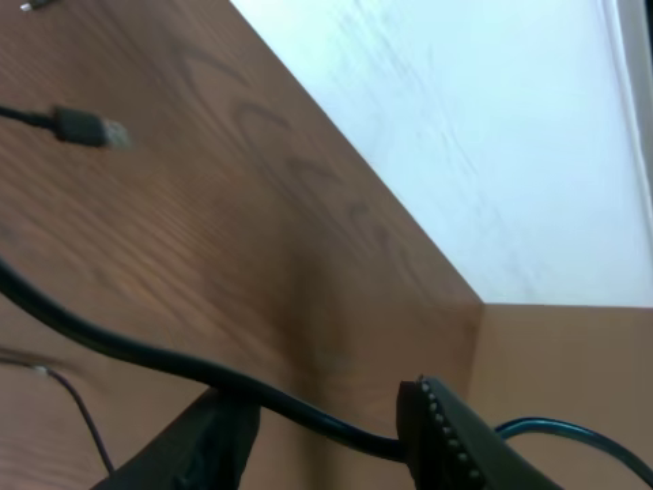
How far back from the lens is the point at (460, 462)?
~6.1 centimetres
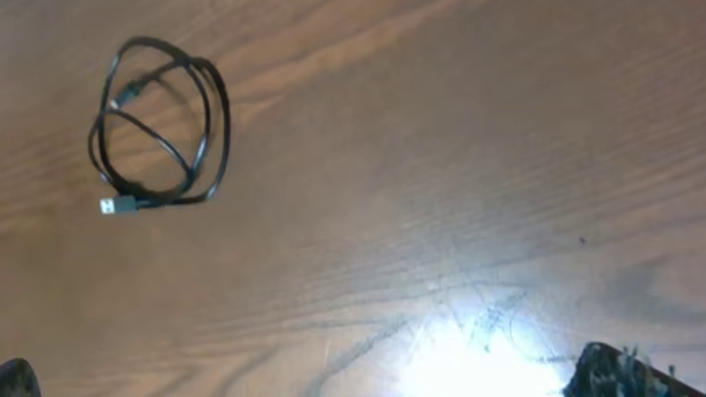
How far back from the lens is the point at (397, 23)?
~36.0 centimetres
